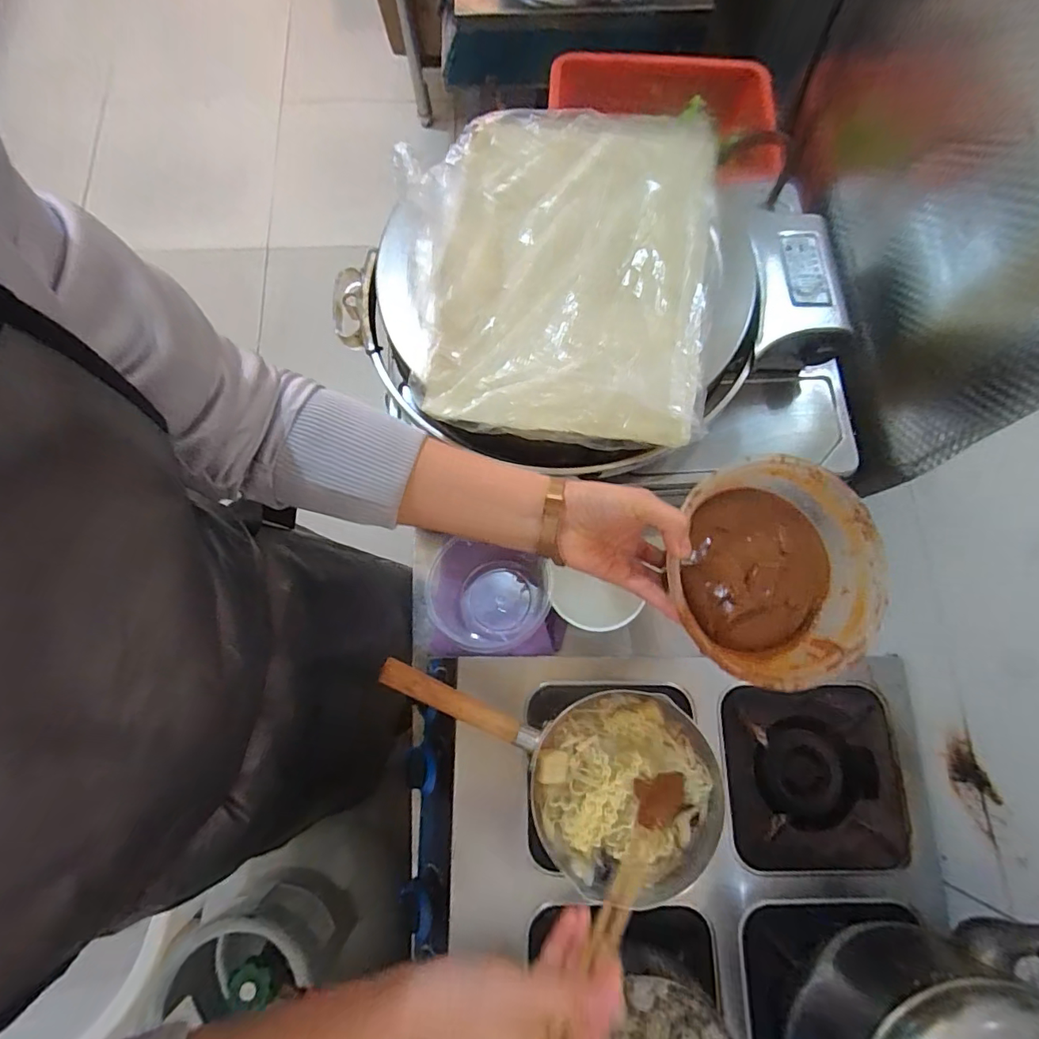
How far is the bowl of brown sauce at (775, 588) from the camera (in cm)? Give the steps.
Opposite edges: (778, 455), (778, 692)
Actual span ≈ 17.7 cm
Apparent span = 692 − 455 = 237 px
Focal length ≈ 520 px
Depth = focal length × actual span ÷ apparent span = 520 × 17.7 ÷ 237 = 38.8 cm
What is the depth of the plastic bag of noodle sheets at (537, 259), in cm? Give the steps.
Opposite edges: (556, 111), (556, 441)
Actual span ≈ 33.9 cm
Apparent span = 441 − 111 = 330 px
Depth = focal length × actual span ÷ apparent span = 520 × 33.9 ÷ 330 = 53.4 cm
